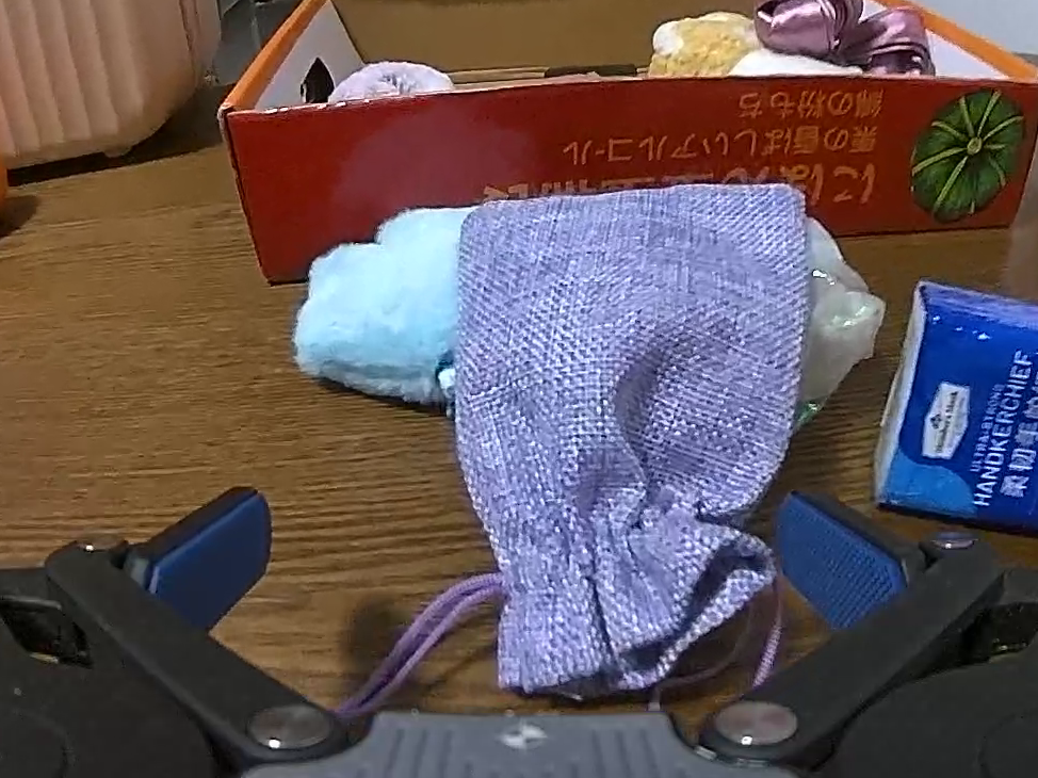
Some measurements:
Query: How wide is the lilac drawstring pouch seen at x=628, y=396, for grasping purposes in meters? A rough figure will do.
Result: 0.07 metres
Query: Determine the distance from the lilac drawstring pouch seen at x=628, y=396 to the mauve satin scrunchie seen at x=836, y=18. (in meters) A rough figure will do.
Result: 0.27 metres
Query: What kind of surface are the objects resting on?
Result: They are resting on a brown surface with a wood grain.
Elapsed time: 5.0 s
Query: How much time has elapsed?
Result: 5.0 seconds
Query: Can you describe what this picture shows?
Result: A gripper faces a purple drawstring pouch lying over a fluffy light blue item and a clear plastic-wrapped item, with a blue handkerchief pack to the right and a red box of soft items behind.
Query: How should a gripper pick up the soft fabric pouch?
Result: Close gently on a bunched fold of the fabric and lift slowly so it doesn't slip.
